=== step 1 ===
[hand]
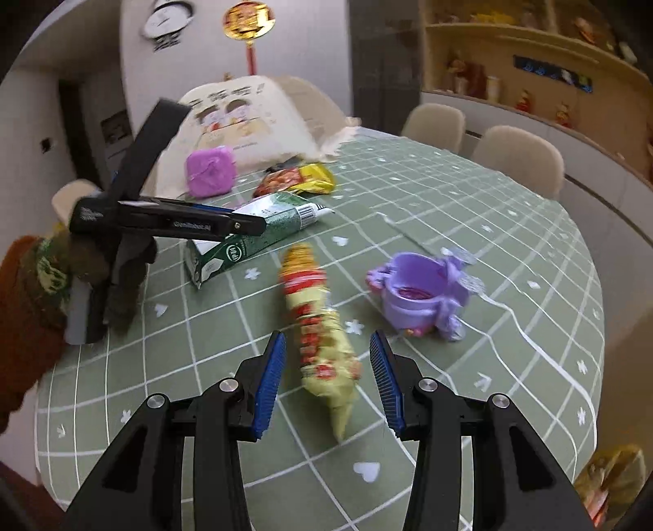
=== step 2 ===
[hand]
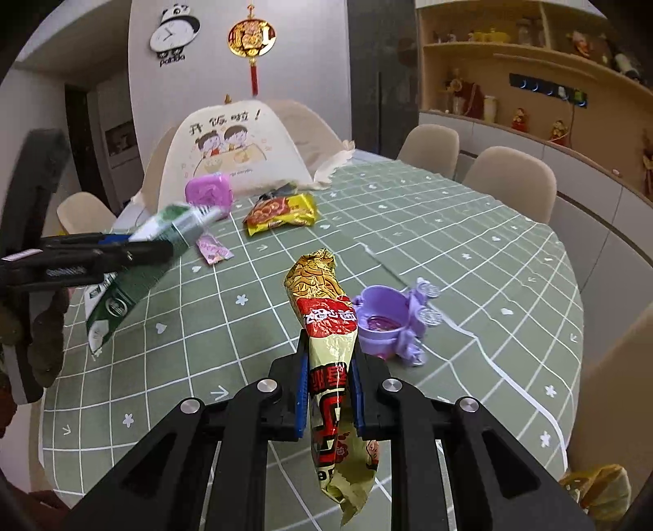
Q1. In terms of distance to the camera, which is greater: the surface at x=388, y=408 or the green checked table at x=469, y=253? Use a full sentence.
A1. Ranking the surface at x=388, y=408 and the green checked table at x=469, y=253 by depth, the farther comes out as the green checked table at x=469, y=253.

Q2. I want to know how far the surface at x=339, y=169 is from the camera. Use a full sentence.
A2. The z-distance from the camera to the surface at x=339, y=169 is 25.7 inches.

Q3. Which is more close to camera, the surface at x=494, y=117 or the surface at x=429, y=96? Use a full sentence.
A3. Measured from the camera, the closer of the surface at x=494, y=117 and the surface at x=429, y=96 is the surface at x=494, y=117.

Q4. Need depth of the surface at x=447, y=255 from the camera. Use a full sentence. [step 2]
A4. The camera sees the surface at x=447, y=255 at a depth of 12.5 inches.

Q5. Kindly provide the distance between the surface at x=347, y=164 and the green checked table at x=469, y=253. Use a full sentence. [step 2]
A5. As the crow flies, the surface at x=347, y=164 to the green checked table at x=469, y=253 is 19.8 inches.

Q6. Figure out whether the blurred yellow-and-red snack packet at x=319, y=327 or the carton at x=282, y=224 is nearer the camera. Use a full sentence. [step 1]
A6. Depth-wise, of the carton at x=282, y=224 and the blurred yellow-and-red snack packet at x=319, y=327, the nearer is the blurred yellow-and-red snack packet.

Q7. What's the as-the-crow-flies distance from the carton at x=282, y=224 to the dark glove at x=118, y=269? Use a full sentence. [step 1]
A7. A string stretched from the carton at x=282, y=224 to the dark glove at x=118, y=269 would measure 6.7 inches.

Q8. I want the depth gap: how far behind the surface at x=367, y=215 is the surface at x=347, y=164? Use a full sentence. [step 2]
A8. Taking the surface at x=367, y=215 as the reference, the surface at x=347, y=164 is farther away by 11.0 inches.

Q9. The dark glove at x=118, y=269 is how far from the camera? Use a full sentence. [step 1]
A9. Relative to the camera, the dark glove at x=118, y=269 sits at a depth of 5.9 inches.

